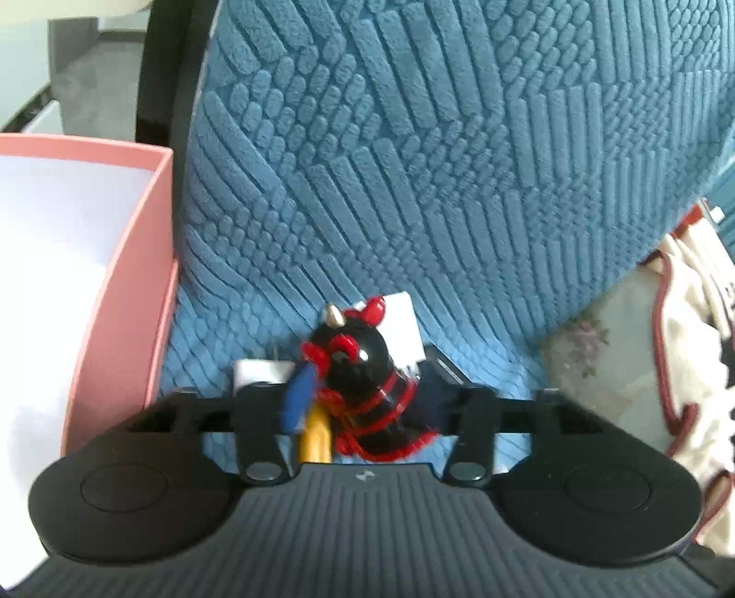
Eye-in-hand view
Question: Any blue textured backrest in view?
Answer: Yep.

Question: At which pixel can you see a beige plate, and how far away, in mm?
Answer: I can't answer that: there isn't a beige plate in the photo.

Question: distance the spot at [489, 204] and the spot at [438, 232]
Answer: The distance is about 37 mm.

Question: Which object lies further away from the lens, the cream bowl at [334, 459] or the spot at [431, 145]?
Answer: This photo doesn't show any cream bowl.

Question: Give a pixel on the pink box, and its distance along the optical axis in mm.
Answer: [133, 294], 124 mm

